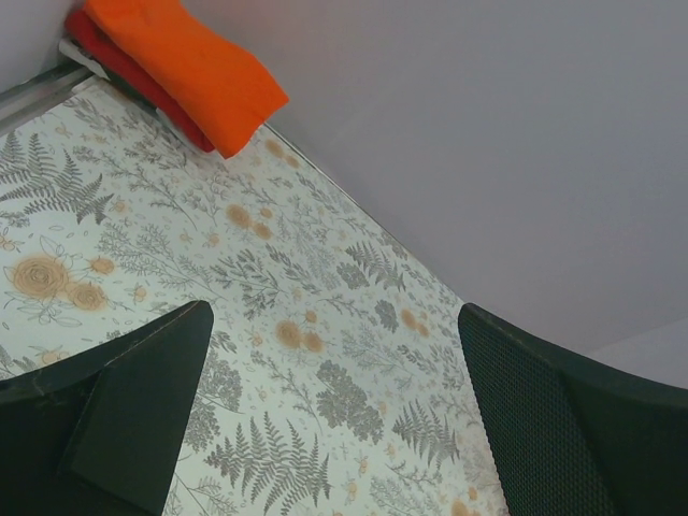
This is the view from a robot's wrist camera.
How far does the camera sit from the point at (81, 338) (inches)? 15 in
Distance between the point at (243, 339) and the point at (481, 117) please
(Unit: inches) 22 in
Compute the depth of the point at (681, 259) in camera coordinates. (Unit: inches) 33 in
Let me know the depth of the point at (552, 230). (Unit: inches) 33 in
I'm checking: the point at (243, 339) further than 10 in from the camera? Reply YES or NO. YES
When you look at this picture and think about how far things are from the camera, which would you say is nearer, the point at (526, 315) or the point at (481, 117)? the point at (481, 117)
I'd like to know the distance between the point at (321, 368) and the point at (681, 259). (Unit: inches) 30 in
